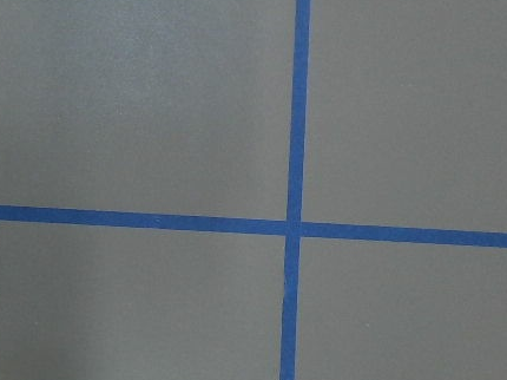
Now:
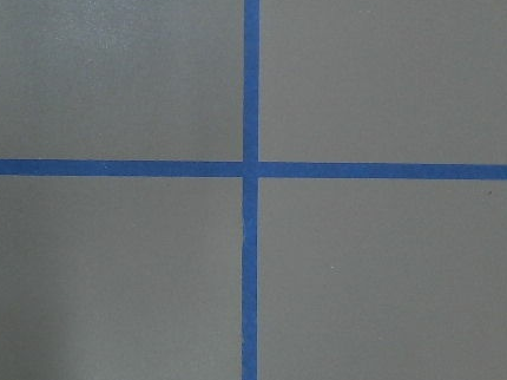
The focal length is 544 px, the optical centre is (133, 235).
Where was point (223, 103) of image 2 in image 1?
[270, 165]
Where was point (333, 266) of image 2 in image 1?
[368, 324]
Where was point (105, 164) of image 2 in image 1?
[157, 217]
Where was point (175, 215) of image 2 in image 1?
[220, 268]
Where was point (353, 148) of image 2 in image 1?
[391, 213]
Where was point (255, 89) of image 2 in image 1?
[300, 153]
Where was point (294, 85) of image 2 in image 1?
[337, 151]
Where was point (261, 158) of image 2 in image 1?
[303, 219]
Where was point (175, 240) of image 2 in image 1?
[219, 292]
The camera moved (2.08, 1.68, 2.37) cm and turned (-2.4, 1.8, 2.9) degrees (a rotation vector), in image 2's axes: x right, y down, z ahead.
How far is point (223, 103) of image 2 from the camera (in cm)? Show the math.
Match in image 1: (270, 165)
Lens distortion: small
Without the rotation = (270, 165) rotated by (2.4, -1.8, -2.9) degrees = (249, 136)
Disparity in y = 136 - 103 = 33 px
Pixels from centre = 136 - 235 = -99 px
Depth = (focal length * move down - pixels from centre * move ahead) / disparity = (544 * 1.68 - (-99) * 2.37) / 33 = (913.92 - (-234.63)) / 33 = 1148.55 / 33 = 34.8 cm
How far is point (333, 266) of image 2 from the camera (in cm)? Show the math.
Match in image 1: (368, 324)
Lens distortion: small
Without the rotation = (368, 324) rotated by (2.4, -1.8, -2.9) degrees = (350, 288)
Disparity in y = 288 - 266 = 22 px
Pixels from centre = 288 - 235 = 53 px
Depth = (focal length * move down - pixels from centre * move ahead) / disparity = (544 * 1.68 - 53 * 2.37) / 22 = (913.92 - 125.61) / 22 = 788.31 / 22 = 35.8 cm
